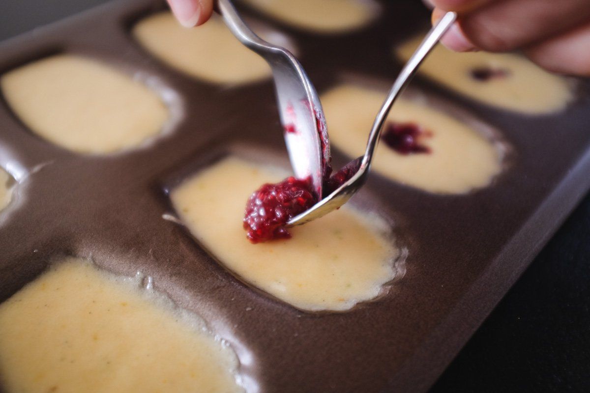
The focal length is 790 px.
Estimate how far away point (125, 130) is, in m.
0.323
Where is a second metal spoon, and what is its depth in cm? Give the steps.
Pixel: (377, 127)
Opposite edges: (300, 224), (450, 12)
Apparent size = √((450 − 300)² + (224 − 12)²) = 260 px
Actual size ≈ 8.5 cm
Distance = focal length × actual size ÷ apparent size = 790 × 8.5 ÷ 260 = 25.8 cm
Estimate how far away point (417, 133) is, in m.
0.340
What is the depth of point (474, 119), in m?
0.348
